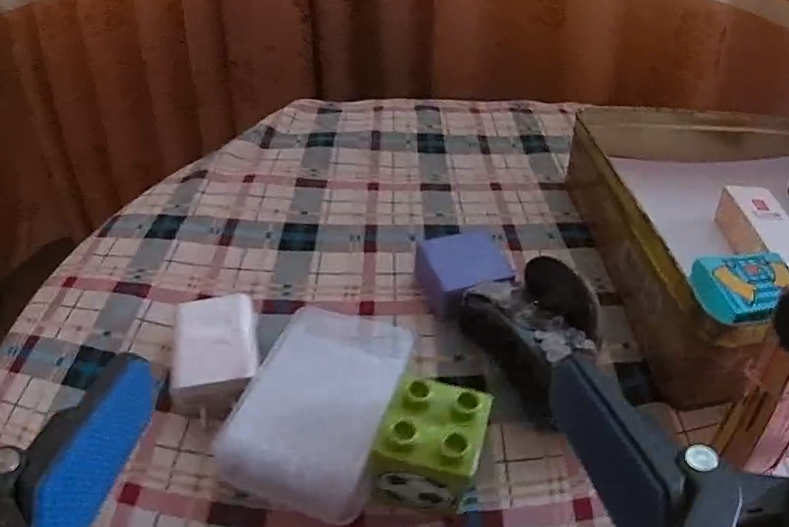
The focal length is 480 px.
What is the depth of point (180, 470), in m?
0.157
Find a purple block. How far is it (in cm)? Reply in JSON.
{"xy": [464, 265], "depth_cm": 22.3}
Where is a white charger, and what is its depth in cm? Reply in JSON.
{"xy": [215, 351], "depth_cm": 18.5}
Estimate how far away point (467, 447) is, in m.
0.126
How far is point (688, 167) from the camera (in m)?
0.294
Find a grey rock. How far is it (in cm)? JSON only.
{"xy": [523, 335], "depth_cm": 17.6}
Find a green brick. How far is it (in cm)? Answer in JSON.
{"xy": [433, 430], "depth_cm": 13.5}
